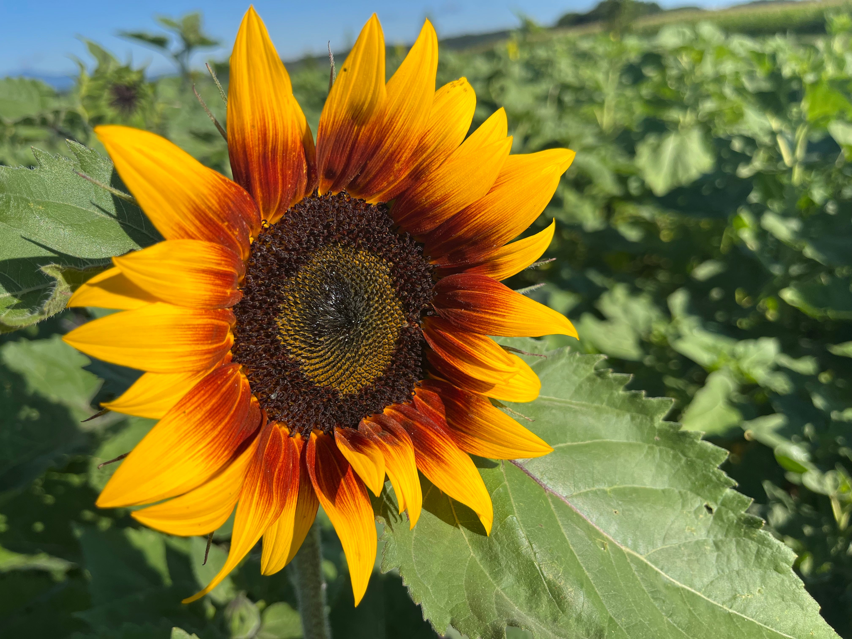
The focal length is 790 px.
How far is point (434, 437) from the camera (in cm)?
22.4
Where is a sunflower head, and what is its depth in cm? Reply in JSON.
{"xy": [325, 307], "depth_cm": 22.8}
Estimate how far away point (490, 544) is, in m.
0.217
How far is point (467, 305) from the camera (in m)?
0.223
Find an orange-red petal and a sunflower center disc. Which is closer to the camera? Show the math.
Orange-red petal: at (265, 123), depth ≈ 19.3 cm
Sunflower center disc: at (331, 314), depth ≈ 22.8 cm
Comparison: 19.3 < 22.8
Answer: orange-red petal
